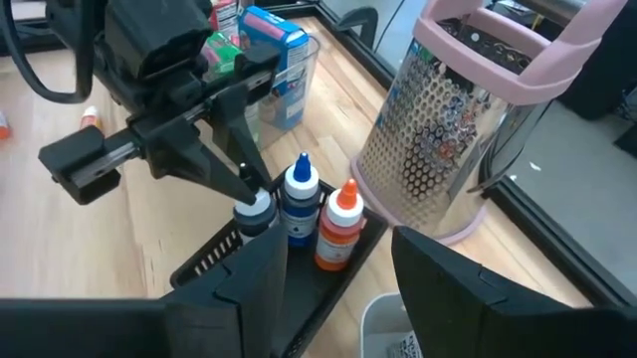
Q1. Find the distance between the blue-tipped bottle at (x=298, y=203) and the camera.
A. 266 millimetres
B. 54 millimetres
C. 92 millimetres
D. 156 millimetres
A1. A.

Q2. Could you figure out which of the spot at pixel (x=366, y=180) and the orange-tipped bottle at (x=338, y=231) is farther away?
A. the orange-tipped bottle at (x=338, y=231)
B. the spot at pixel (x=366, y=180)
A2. B.

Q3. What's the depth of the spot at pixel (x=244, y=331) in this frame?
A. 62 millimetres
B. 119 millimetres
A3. A.

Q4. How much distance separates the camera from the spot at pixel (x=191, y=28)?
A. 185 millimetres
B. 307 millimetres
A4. A.

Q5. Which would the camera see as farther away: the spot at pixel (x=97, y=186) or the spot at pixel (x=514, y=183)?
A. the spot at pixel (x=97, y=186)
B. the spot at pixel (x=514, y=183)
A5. B.

